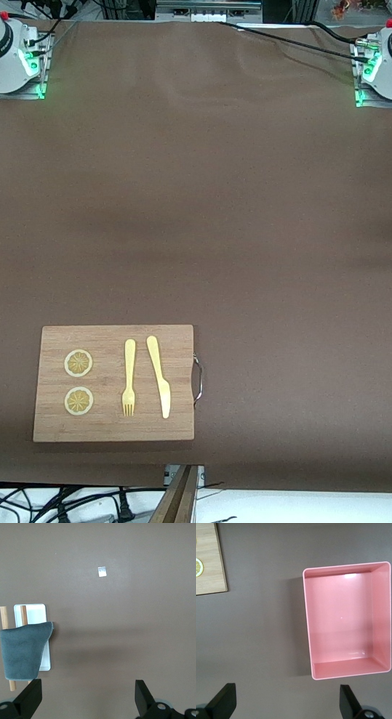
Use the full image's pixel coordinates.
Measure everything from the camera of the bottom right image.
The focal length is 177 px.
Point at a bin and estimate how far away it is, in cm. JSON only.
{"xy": [382, 613], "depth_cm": 54.1}
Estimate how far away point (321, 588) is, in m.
0.574
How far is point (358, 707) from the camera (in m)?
0.113
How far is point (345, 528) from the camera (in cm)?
54.6
